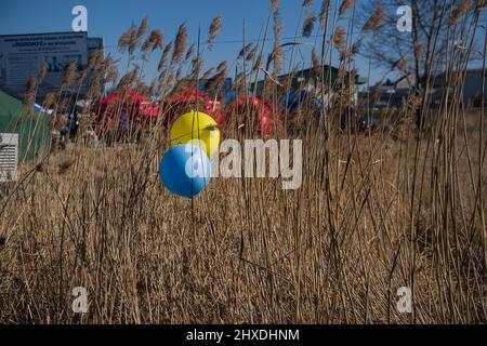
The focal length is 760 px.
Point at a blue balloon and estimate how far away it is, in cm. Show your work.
Location: (185, 170)
Opposite edges: (176, 145), (193, 196)
Span in pixels = √((193 - 176)² + (196 - 145)²) = 54 px
Real span ≈ 26.0 cm
Depth = focal length · real span / span in pixels = 760 · 26.0 / 54 = 365.9 cm
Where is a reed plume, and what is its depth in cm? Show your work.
Location: (180, 43)
Opposite edges: (175, 63), (183, 23)
Span in pixels = √((183 - 175)² + (63 - 23)²) = 41 px
Real span ≈ 20.4 cm
Depth = focal length · real span / span in pixels = 760 · 20.4 / 41 = 378.1 cm
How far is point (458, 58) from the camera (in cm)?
326.2
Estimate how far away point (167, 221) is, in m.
4.316
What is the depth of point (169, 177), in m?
3.761
